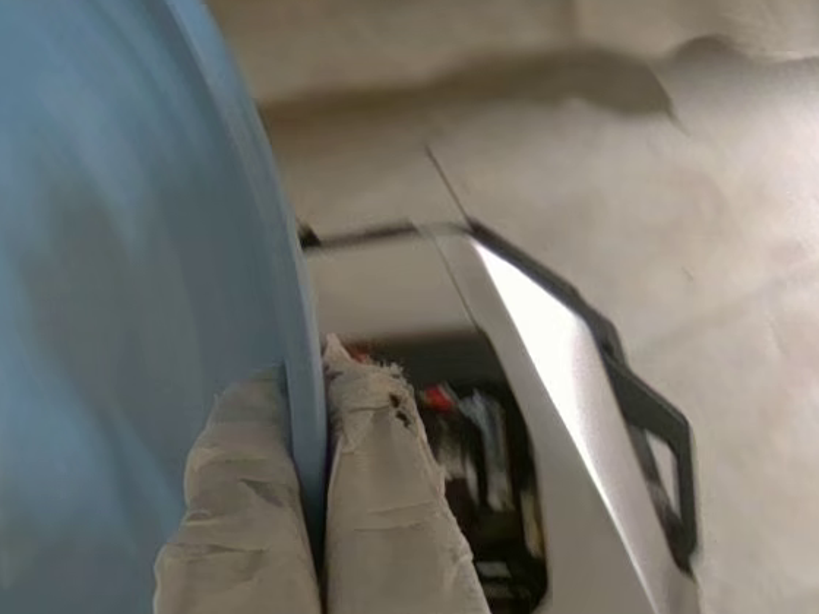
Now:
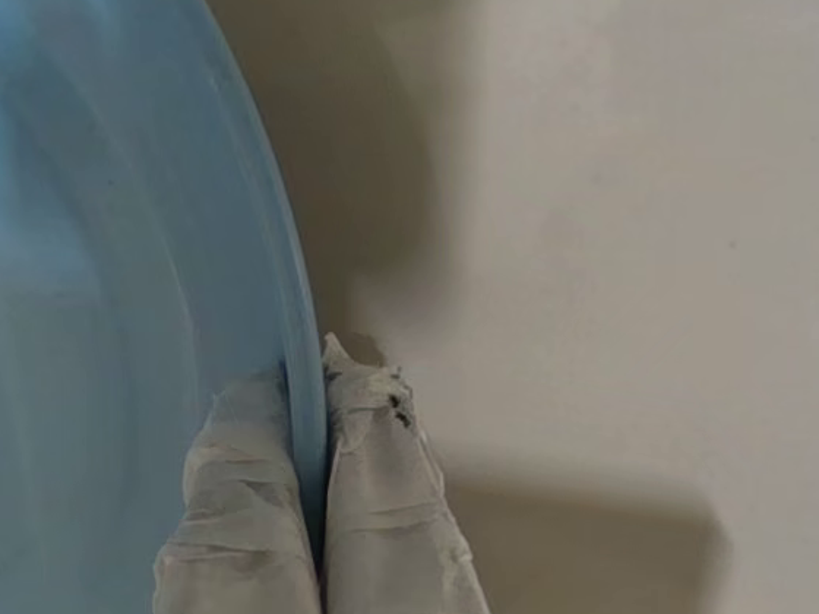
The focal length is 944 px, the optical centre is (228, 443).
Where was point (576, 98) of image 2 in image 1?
out of view
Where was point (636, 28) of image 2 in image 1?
out of view
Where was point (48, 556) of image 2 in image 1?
out of view
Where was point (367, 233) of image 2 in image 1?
out of view
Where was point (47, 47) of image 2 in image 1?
out of view
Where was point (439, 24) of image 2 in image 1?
out of view
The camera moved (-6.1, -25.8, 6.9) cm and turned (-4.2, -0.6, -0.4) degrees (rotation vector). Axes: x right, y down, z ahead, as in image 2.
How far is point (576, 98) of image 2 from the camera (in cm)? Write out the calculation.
Match in image 1: out of view, so can't triangulate
Estimated depth ≈ 13.5 cm
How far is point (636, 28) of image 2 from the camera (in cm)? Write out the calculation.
Match in image 1: out of view, so can't triangulate
Estimated depth ≈ 12.8 cm
